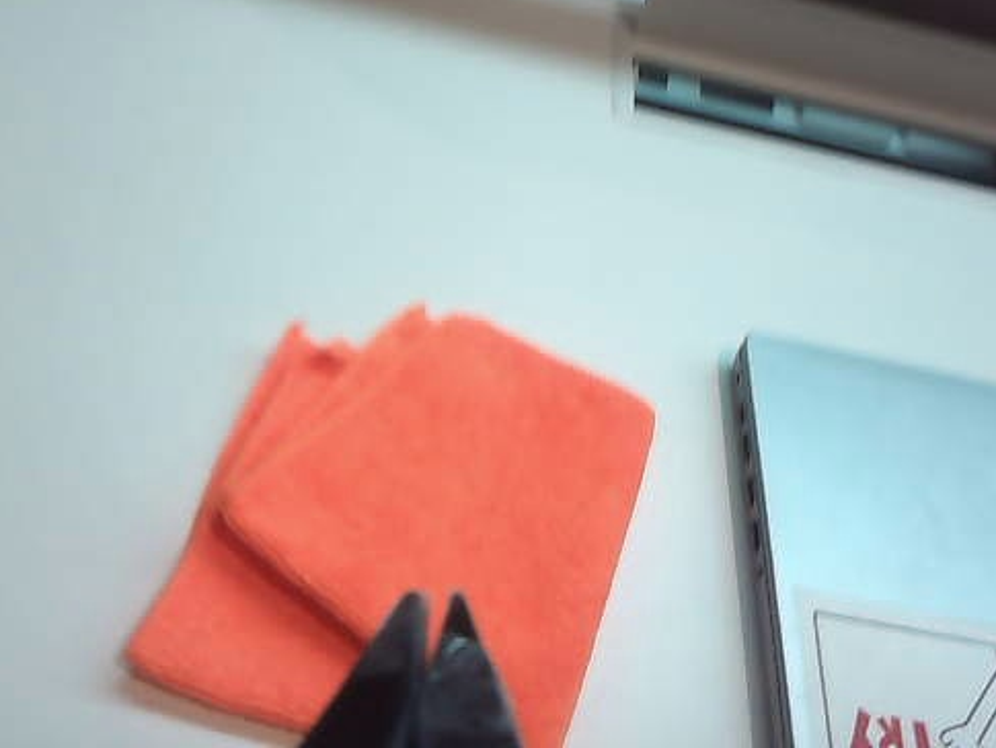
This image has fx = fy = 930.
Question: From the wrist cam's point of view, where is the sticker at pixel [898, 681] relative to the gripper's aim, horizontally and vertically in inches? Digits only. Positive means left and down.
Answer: [-5.7, 8.9]

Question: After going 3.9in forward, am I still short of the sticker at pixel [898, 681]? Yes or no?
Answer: yes

